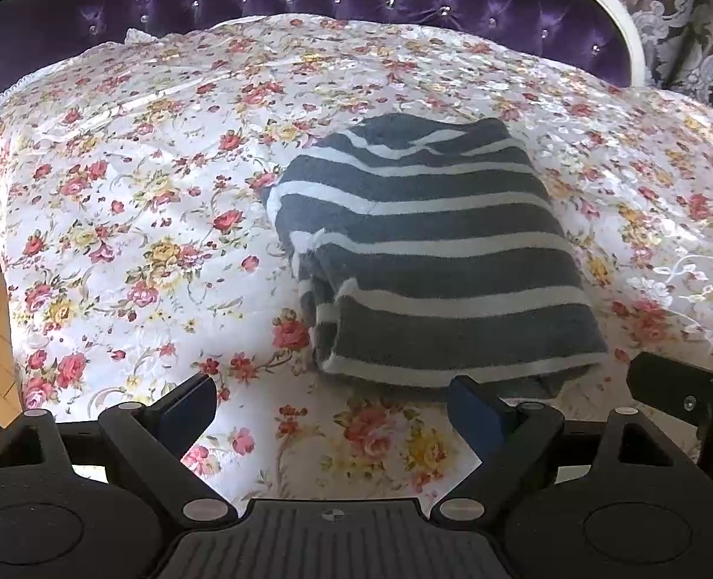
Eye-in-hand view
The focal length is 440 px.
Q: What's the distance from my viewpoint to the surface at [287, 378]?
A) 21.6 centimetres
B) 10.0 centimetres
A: A
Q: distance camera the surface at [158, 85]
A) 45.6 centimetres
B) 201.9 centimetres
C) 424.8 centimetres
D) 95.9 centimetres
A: A
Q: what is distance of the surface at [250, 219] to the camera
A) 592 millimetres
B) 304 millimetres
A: B
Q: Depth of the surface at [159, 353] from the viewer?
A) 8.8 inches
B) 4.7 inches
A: A
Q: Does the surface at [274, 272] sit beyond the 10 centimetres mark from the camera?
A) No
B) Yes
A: B
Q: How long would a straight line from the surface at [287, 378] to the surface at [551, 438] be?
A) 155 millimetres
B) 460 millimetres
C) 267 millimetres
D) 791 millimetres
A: A
